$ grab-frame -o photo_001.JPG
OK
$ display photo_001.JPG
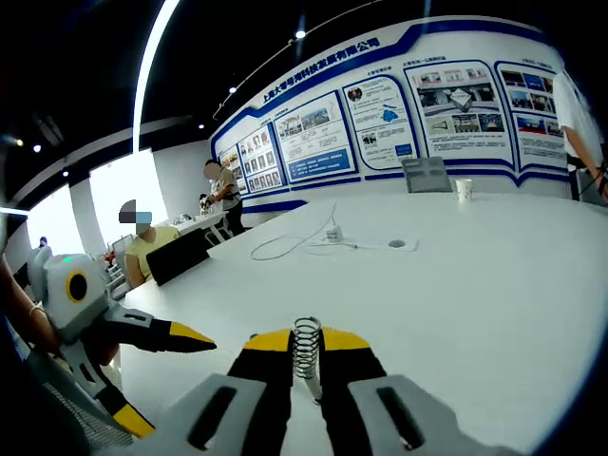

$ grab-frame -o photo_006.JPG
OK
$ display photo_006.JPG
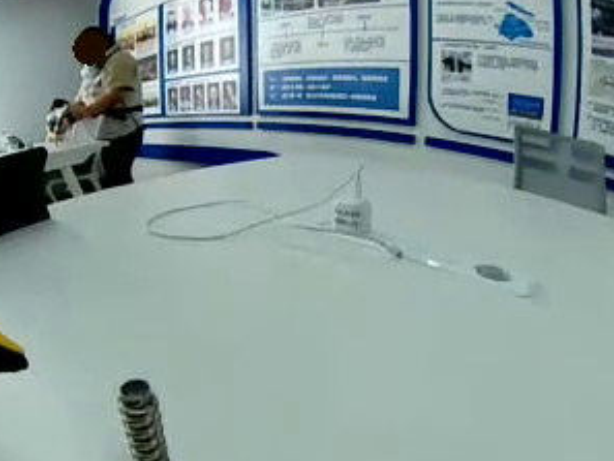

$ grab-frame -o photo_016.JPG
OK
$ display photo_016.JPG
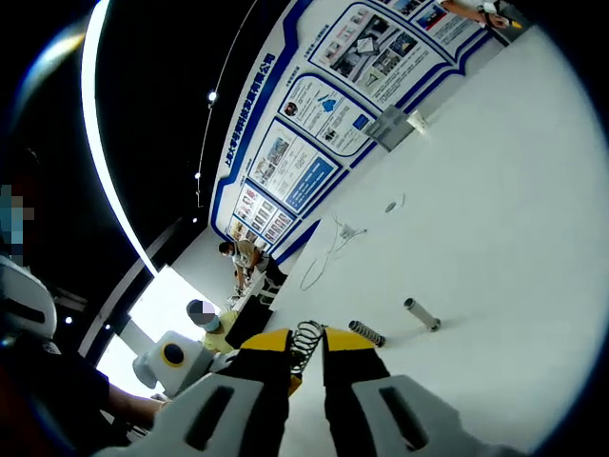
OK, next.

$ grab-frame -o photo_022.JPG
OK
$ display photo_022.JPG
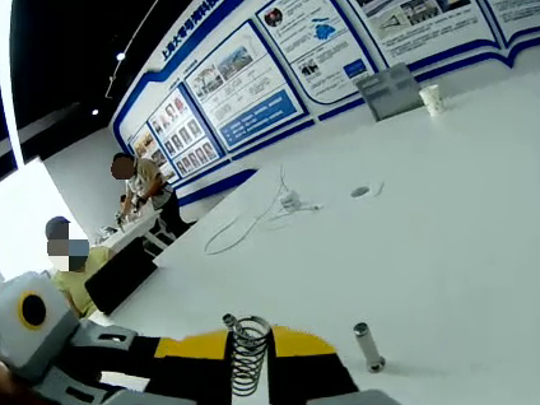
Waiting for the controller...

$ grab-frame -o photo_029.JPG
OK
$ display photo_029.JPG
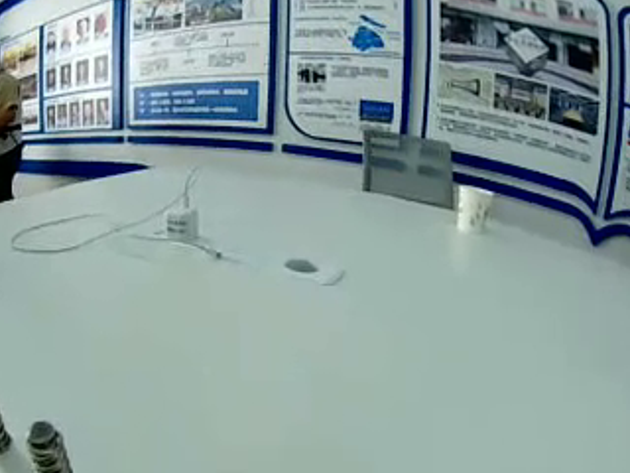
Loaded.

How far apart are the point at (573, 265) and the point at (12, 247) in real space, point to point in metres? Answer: 0.95
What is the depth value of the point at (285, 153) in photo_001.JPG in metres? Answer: 2.84
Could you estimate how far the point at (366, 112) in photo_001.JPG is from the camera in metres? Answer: 1.83
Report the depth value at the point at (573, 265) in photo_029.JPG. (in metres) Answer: 0.70
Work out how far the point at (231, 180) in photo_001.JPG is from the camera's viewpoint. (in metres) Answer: 2.37
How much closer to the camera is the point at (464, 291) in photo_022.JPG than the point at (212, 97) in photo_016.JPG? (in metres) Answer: 1.63
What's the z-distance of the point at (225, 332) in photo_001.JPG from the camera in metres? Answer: 0.27
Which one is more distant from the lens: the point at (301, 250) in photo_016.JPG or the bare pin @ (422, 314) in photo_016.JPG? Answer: point at (301, 250) in photo_016.JPG
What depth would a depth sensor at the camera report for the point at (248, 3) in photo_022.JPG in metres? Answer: 1.94
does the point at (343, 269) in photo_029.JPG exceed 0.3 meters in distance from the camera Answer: Yes
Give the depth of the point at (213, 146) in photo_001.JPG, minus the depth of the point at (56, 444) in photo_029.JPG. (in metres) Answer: 4.02
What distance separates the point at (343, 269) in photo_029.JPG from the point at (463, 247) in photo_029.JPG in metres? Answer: 0.28
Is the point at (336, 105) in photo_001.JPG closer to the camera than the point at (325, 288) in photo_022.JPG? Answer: No
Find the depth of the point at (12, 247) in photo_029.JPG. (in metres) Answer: 0.45
